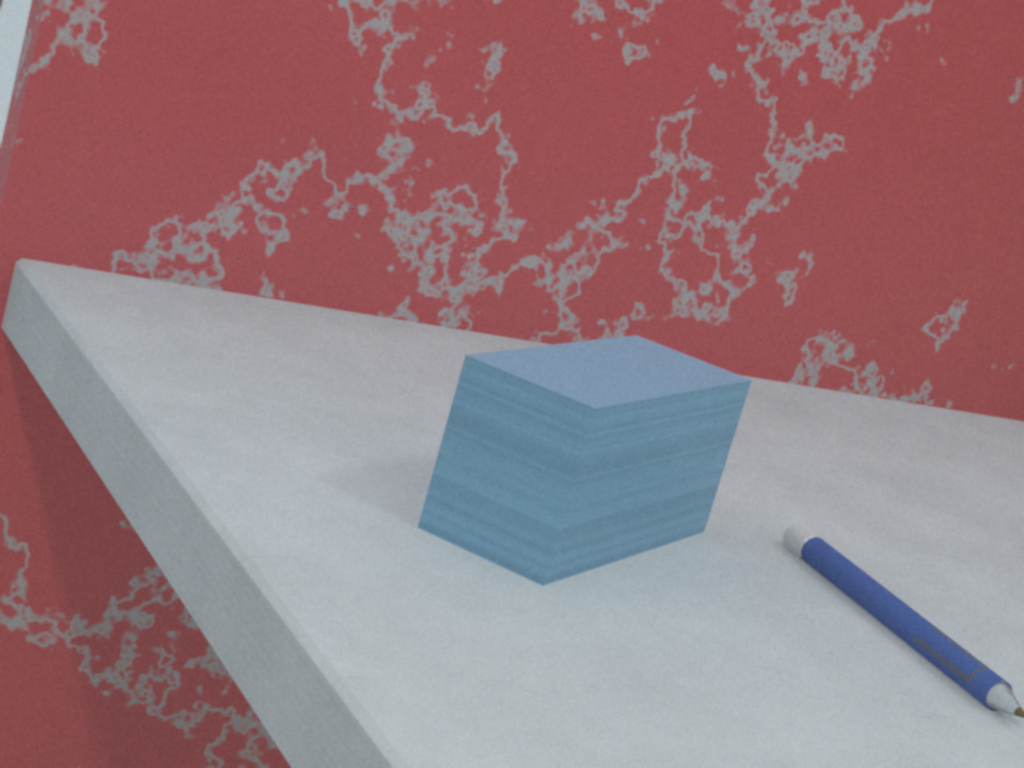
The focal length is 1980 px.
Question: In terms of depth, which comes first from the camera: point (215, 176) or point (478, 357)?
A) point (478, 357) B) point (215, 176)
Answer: A

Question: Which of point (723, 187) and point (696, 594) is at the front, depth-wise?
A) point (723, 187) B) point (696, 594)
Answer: B

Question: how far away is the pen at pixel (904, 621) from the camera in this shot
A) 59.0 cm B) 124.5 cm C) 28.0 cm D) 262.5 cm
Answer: A

